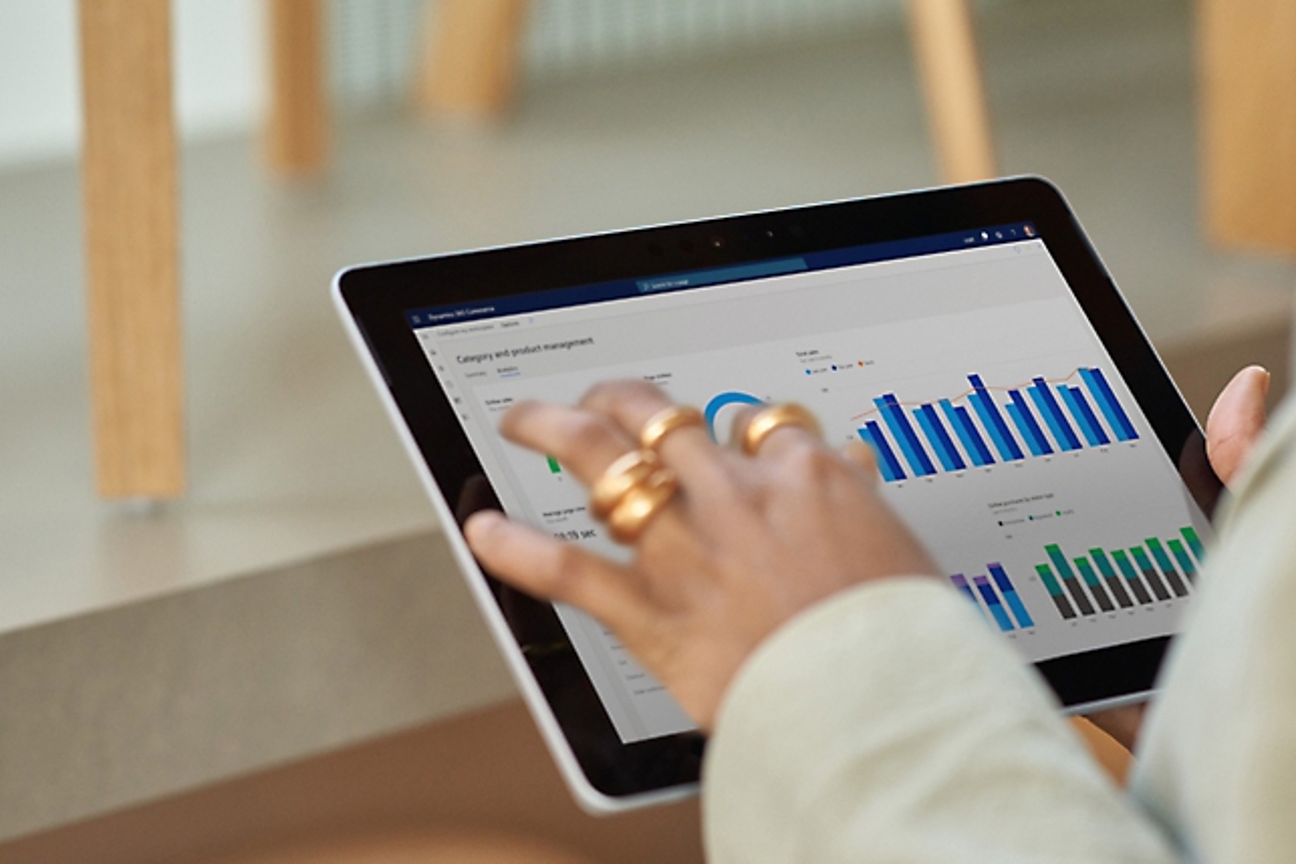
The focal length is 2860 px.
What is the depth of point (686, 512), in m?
0.725
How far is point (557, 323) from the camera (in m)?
0.871
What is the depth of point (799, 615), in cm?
70.6
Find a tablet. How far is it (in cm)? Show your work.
Pixel: (875, 365)
Edge pixels: (379, 389), (1202, 450)
Size in pixels = √((1202 - 379)² + (450 - 389)²) = 825 px
True size ≈ 25.0 cm
Depth = focal length × true size / size in pixels = 2860 × 25.0 / 825 = 86.7 cm
